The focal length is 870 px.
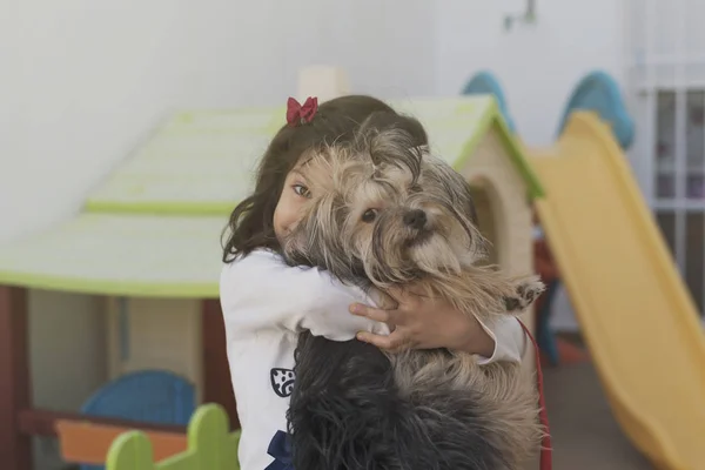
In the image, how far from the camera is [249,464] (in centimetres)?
122

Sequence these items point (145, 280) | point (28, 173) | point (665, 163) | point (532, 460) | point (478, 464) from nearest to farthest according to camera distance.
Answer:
point (478, 464)
point (532, 460)
point (145, 280)
point (28, 173)
point (665, 163)

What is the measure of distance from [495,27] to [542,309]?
1.82 meters

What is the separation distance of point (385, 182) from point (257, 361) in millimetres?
336

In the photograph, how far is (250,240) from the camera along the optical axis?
1.32 meters

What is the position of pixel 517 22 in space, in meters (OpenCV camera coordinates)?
(0.93, -1.20, 4.90)

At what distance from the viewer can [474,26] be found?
5.05 m

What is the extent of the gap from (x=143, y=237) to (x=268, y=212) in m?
1.06

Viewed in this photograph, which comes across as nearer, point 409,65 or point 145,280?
point 145,280

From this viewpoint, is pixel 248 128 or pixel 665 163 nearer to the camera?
pixel 248 128

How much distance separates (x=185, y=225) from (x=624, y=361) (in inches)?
61.8

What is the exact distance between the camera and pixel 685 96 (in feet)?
15.1

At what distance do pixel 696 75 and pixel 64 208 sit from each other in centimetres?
337

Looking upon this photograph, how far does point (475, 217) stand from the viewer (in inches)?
47.8

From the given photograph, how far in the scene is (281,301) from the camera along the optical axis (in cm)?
113

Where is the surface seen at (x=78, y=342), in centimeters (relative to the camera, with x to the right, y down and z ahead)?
(-85, 33, 267)

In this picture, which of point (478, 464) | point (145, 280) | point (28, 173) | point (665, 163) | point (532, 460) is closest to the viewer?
point (478, 464)

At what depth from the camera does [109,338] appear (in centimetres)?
275

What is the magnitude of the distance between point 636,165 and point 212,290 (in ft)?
11.1

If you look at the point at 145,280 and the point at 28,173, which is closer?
the point at 145,280

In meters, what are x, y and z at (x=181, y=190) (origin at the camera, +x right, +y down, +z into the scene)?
(-0.50, -0.13, 2.53)

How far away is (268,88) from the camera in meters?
3.60

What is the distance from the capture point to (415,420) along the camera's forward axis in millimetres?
1016
